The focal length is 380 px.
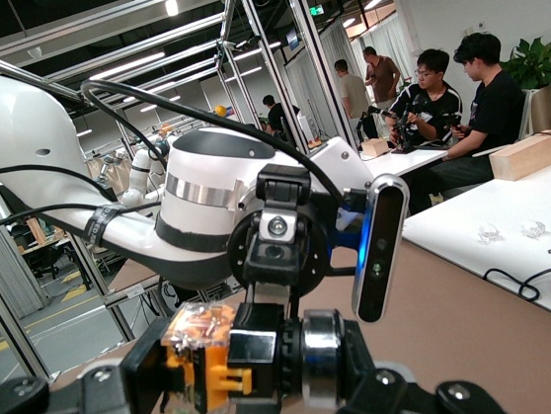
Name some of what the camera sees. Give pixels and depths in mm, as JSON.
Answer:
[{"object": "switch", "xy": [202, 356], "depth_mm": 130}]

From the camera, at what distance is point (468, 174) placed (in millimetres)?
2129

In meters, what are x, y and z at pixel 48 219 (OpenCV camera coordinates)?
(-0.246, 0.014, 0.418)

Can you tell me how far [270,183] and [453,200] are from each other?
1.274m

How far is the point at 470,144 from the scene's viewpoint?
86.44 inches

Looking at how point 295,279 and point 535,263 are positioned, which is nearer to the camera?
point 295,279

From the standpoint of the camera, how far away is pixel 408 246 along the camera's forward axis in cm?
111.9

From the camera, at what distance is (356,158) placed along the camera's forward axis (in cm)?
28.5

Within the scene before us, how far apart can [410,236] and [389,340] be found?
0.485m

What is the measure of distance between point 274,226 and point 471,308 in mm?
721

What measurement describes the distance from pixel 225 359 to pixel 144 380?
2.7 centimetres

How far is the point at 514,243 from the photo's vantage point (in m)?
0.911

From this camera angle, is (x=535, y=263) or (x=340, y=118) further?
(x=340, y=118)

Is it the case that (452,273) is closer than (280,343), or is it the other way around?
(280,343)

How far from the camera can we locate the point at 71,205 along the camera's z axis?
1.311 ft

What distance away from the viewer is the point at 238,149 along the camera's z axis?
12.31 inches

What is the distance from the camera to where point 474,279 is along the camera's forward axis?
841 mm

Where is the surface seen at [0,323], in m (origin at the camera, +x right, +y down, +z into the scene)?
(-0.876, 0.371, 1.235)
